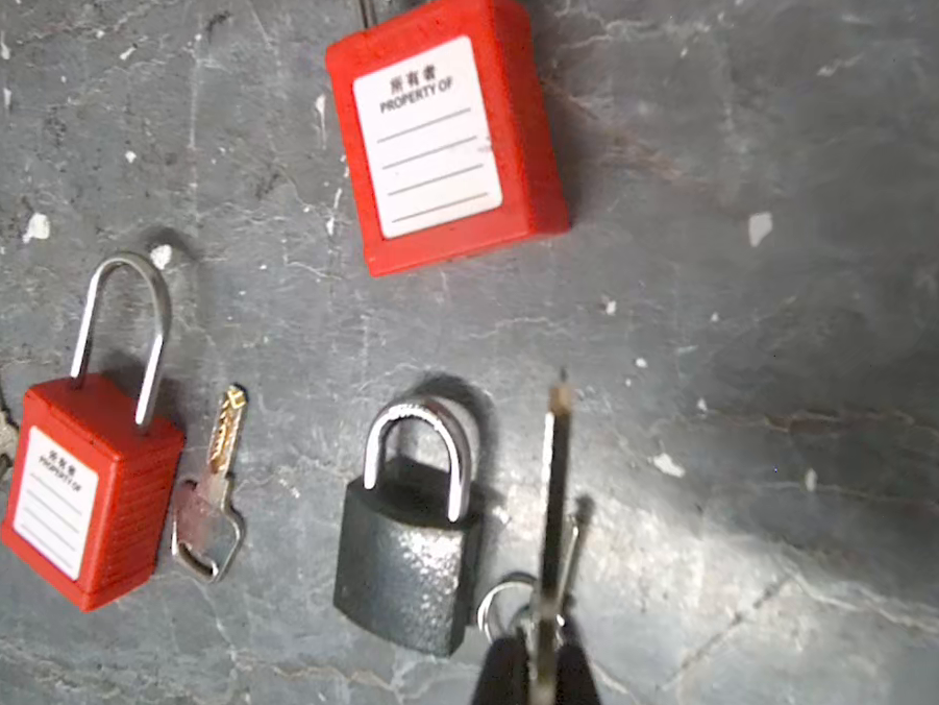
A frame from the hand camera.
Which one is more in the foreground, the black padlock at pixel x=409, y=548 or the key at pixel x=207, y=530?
black padlock
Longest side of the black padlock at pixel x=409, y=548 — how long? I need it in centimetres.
5.1
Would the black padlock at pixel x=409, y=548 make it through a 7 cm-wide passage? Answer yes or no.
Yes
